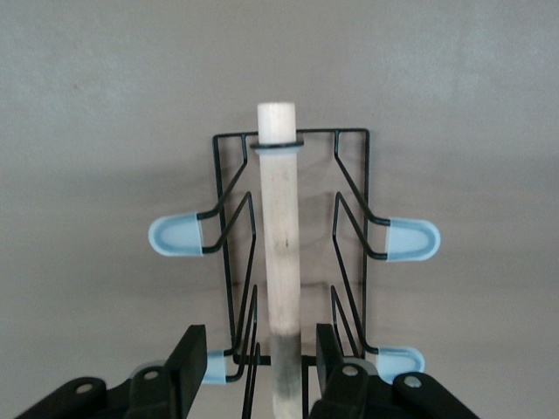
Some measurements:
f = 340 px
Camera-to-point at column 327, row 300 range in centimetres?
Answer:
32.9 centimeters
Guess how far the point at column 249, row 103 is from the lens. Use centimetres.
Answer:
28.4 centimeters
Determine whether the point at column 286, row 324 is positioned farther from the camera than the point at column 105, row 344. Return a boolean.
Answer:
false
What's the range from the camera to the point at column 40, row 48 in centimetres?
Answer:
28.2 centimeters
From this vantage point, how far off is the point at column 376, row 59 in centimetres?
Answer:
27.0 centimeters
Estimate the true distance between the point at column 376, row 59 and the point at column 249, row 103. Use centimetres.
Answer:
10.8 centimeters
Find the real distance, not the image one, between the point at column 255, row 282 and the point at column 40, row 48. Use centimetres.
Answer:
27.5 centimeters
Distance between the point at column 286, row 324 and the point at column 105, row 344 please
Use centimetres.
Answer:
29.7 centimeters
